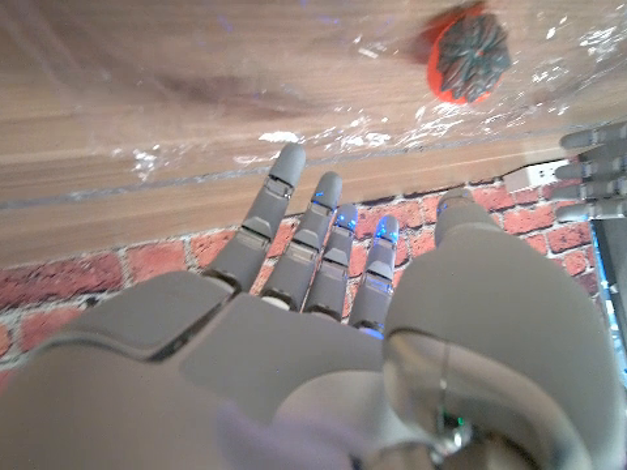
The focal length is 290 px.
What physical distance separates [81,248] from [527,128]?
2.113ft

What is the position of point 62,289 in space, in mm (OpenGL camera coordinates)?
(-384, -79, -497)

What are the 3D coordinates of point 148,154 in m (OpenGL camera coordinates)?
(-0.120, 0.054, -0.233)

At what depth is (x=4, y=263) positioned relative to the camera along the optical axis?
1.484ft

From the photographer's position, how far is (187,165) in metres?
0.265

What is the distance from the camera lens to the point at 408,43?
164mm

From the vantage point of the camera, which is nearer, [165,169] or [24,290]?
[165,169]

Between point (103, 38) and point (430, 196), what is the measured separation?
63.2 cm

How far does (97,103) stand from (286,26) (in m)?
0.107

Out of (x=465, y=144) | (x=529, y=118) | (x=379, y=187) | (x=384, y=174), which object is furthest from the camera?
(x=379, y=187)

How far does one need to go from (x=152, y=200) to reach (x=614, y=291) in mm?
2242

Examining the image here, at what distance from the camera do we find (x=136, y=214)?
0.370 m

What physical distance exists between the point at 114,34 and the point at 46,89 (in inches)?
2.00

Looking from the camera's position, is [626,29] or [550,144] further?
[550,144]

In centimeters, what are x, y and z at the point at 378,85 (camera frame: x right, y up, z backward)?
(4.5, 9.5, -19.9)

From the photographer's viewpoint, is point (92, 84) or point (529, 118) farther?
point (529, 118)

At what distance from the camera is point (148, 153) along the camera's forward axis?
0.757 ft

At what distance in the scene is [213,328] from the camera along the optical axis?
0.219 ft

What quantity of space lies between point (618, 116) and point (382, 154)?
1.303ft

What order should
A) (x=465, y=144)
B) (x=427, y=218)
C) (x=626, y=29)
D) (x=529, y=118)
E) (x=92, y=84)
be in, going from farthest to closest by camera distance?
(x=427, y=218) → (x=465, y=144) → (x=529, y=118) → (x=626, y=29) → (x=92, y=84)

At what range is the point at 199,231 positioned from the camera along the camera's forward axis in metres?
0.533

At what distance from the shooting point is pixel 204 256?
541 millimetres

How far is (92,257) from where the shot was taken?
20.05 inches
